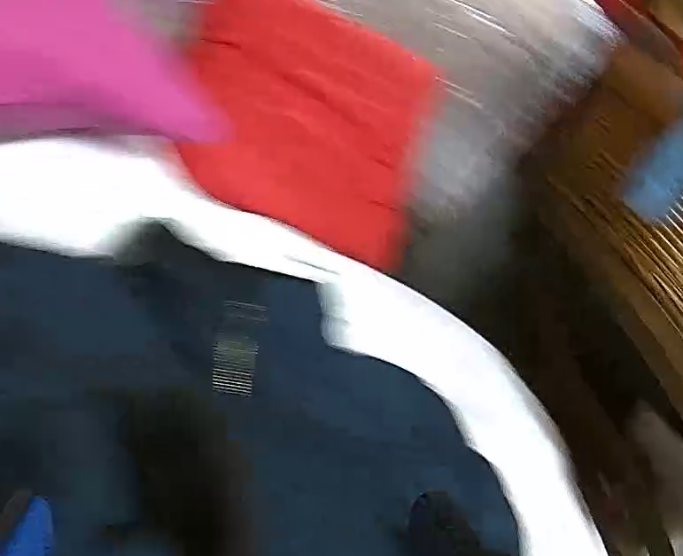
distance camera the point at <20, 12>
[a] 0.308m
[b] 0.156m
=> a
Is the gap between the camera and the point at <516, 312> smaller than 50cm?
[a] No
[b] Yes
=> a
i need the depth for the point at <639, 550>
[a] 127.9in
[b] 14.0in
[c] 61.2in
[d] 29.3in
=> d
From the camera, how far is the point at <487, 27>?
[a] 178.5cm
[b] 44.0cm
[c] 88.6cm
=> c
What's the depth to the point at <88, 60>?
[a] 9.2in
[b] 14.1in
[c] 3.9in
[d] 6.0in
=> b
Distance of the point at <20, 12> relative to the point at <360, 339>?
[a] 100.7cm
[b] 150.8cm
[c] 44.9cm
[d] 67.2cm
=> c
